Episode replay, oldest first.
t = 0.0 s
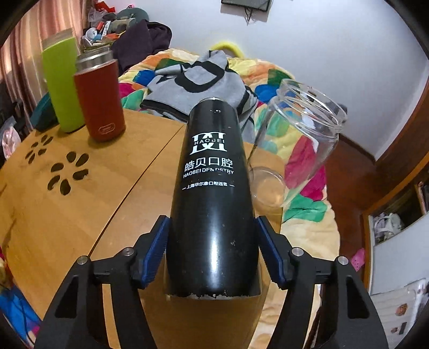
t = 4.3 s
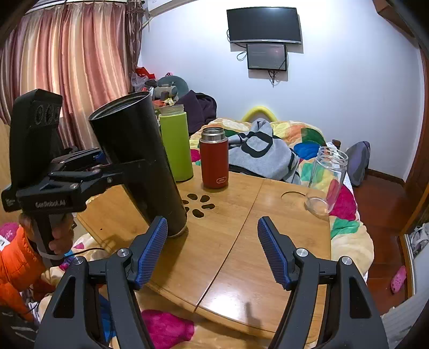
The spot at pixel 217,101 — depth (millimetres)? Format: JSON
{"value_mm": 1768}
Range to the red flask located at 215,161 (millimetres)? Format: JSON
{"value_mm": 332}
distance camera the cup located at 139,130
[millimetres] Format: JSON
{"value_mm": 127}
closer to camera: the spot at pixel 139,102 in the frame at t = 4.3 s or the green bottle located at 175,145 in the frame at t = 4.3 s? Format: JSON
{"value": "spot at pixel 139,102 in the frame at t = 4.3 s"}
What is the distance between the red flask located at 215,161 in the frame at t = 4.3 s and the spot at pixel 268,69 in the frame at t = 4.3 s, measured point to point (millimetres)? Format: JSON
{"value_mm": 1523}
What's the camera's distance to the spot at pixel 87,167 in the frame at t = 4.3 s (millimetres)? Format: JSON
{"value_mm": 159}
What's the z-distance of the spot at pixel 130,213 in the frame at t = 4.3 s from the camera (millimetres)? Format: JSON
{"value_mm": 303}
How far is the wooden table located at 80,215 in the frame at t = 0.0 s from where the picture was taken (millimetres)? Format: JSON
{"value_mm": 129}
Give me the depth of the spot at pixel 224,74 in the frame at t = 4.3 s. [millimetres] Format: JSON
{"value_mm": 1561}
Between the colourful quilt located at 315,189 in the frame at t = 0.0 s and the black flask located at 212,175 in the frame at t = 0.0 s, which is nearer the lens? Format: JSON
{"value": "black flask"}
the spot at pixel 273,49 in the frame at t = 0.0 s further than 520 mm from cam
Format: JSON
{"value": true}
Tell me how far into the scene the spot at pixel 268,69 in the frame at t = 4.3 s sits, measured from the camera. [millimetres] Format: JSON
{"value_mm": 1300}
